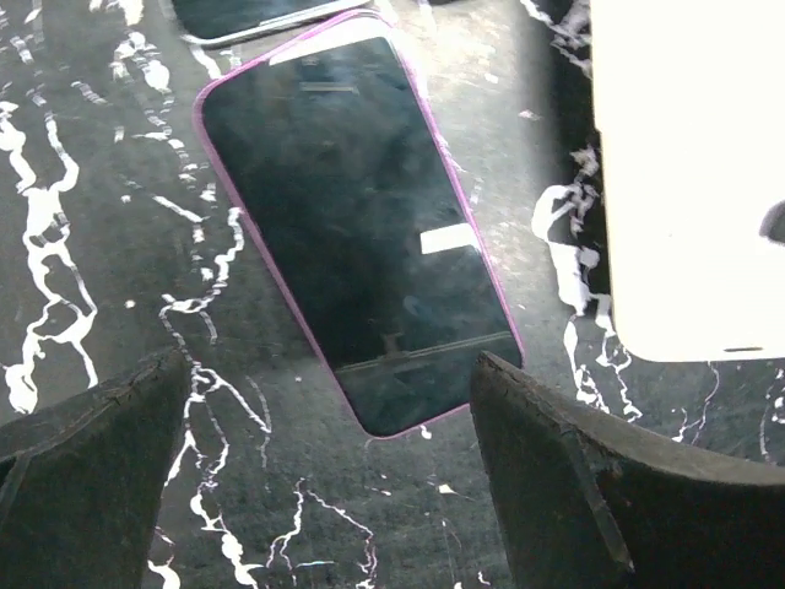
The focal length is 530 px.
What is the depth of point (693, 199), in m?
0.162
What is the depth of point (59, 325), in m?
0.200
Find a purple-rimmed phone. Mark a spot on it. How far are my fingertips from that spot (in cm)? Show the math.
Where the fingertips would meet: at (325, 362), depth ≈ 14.9 cm
Purple-rimmed phone: at (364, 233), depth ≈ 19.2 cm
Ahead = object depth − fingertip depth = 19.2 − 14.9 = 4.3 cm
Right of the fingertips ≈ 1.4 cm
Down from the fingertips ≈ -4.1 cm
Total distance = √(ahead² + right² + down²) = √(4.3² + 1.4² + (-4.1)²) = 6.1 cm
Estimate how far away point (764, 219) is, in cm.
16.2
